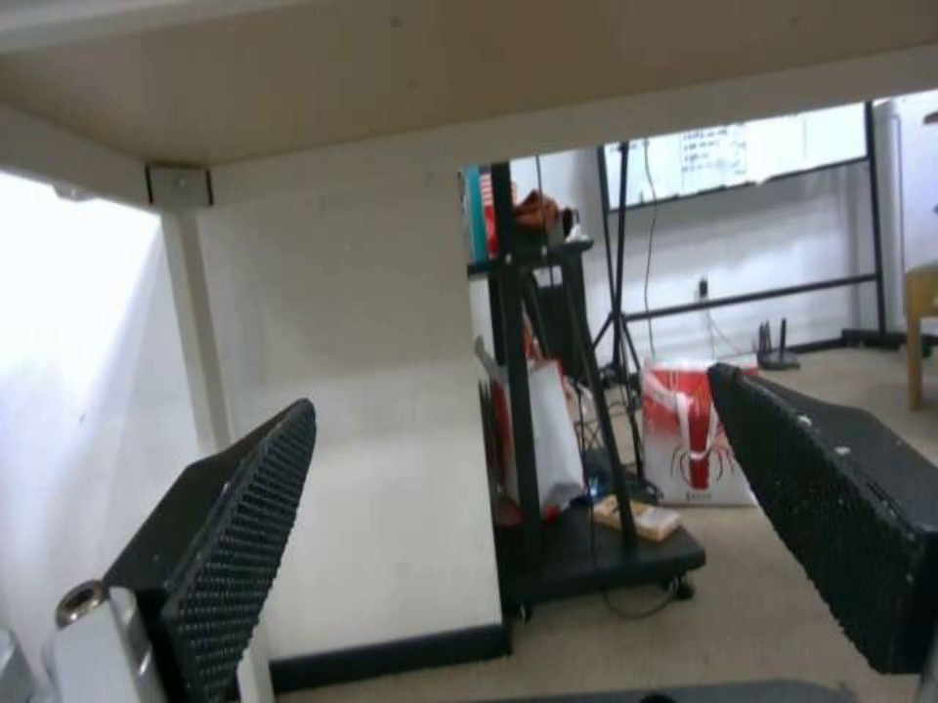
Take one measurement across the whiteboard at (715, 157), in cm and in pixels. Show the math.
Physical size ≈ 131.3 cm
Endpoints: (627, 173), (864, 133)
Apparent size = √((864 − 627)² + (173 − 133)²) = 240 px
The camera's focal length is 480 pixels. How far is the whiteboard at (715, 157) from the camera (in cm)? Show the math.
Distance = focal length × physical size ÷ apparent size = 480 × 131.3 ÷ 240 = 262.6 cm
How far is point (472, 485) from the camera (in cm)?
87.1
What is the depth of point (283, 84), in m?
0.475
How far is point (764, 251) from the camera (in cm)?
290.9
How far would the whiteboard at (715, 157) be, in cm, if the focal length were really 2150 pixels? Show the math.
Distance = focal length × physical size ÷ apparent size = 2150 × 131.3 ÷ 240 = 1176.2 cm
